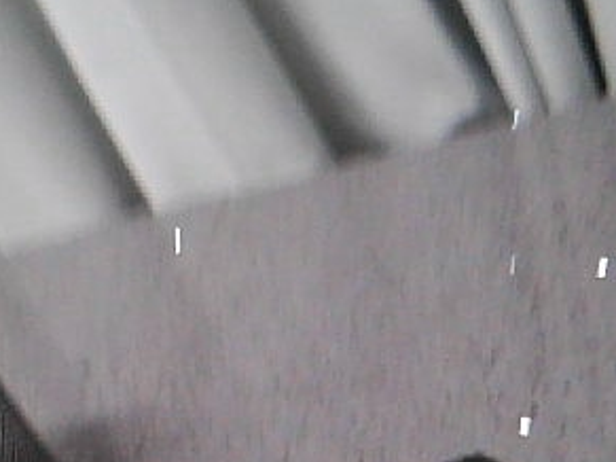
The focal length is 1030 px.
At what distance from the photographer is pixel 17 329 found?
608 millimetres

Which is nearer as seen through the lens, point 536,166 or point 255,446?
point 255,446

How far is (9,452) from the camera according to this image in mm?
410

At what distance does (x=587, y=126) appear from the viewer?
58.6cm

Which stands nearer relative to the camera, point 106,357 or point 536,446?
point 536,446

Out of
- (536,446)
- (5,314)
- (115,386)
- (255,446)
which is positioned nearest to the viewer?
(536,446)

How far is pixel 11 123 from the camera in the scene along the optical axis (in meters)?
0.671

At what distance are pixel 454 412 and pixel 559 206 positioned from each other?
0.486 ft

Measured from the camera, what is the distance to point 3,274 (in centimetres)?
67.5

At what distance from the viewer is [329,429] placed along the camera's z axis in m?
0.446

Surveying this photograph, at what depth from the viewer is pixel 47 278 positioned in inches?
25.63

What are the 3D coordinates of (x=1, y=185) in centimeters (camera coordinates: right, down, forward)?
(-20.7, -3.1, 69.2)

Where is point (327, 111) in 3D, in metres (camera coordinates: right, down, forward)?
(0.012, -0.078, 0.684)

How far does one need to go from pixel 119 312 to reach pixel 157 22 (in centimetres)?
17.1

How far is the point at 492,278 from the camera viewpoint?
1.635 feet

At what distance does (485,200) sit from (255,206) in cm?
15.1

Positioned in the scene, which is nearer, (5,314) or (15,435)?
(15,435)

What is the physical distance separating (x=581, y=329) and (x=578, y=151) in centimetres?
15.2

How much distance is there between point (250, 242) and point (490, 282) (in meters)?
0.163

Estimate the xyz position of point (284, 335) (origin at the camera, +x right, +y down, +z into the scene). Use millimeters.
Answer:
(-12, 52, 516)

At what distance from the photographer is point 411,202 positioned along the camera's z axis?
58.1cm

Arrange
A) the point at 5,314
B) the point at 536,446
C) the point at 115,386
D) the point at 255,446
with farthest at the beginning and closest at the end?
the point at 5,314 > the point at 115,386 > the point at 255,446 > the point at 536,446
